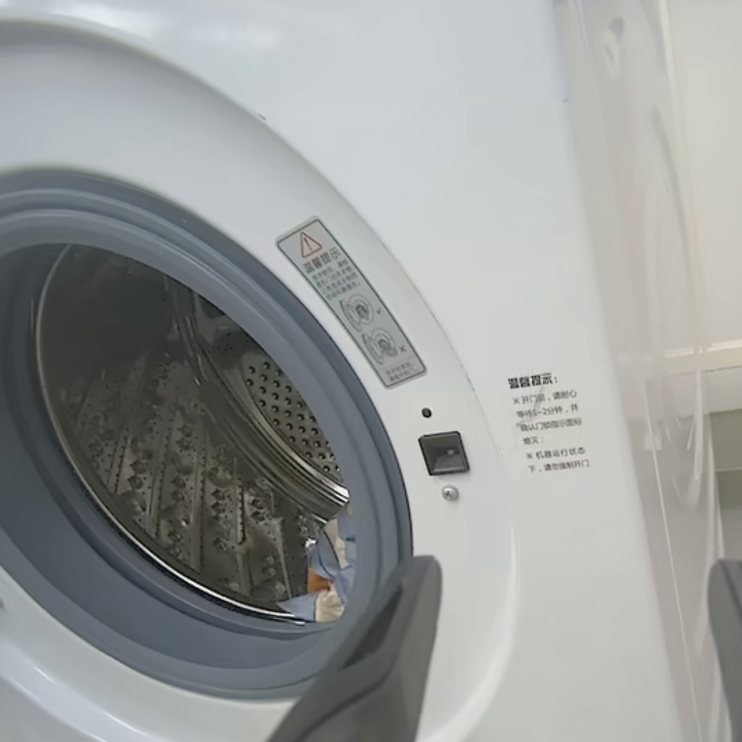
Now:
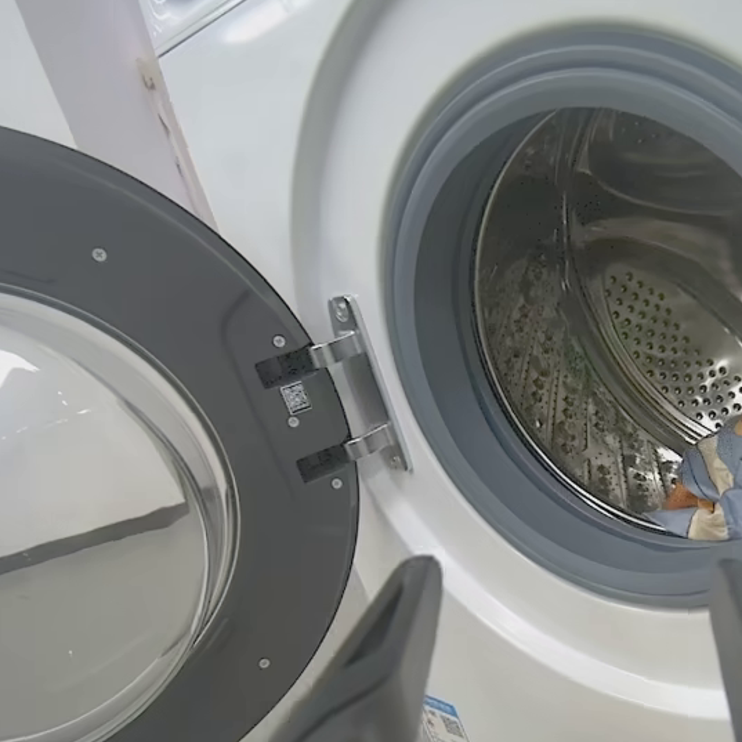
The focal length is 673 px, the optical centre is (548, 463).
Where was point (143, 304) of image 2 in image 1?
out of view
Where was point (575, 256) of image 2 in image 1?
[206, 349]
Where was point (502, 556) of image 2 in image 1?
[121, 678]
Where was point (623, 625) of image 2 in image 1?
[253, 723]
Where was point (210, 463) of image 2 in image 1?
out of view
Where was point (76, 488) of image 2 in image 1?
out of view
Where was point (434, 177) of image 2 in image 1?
out of view
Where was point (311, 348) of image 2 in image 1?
out of view
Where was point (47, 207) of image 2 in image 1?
out of view
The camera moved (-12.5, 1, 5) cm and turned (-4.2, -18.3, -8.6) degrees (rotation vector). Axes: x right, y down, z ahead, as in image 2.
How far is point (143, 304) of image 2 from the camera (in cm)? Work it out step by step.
In image 1: out of view, so can't triangulate
Depth by eye ≈ 40.3 cm
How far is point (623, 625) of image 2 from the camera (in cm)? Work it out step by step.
In image 1: (253, 723)
Lens distortion: small
Without the rotation = (253, 723) rotated by (4.2, 18.3, 8.6) degrees = (460, 622)
Shift in x = 460 − 623 = -163 px
Pixels from centre = 460 − 548 = -88 px
Depth = (focal length × move right − pixels from centre × move ahead) / shift = (673 × (-12.5) − (-88) × 5) / (-163) = (-8412.5 − (-440)) / (-163) = -7972.5 / (-163) = 48.9 cm
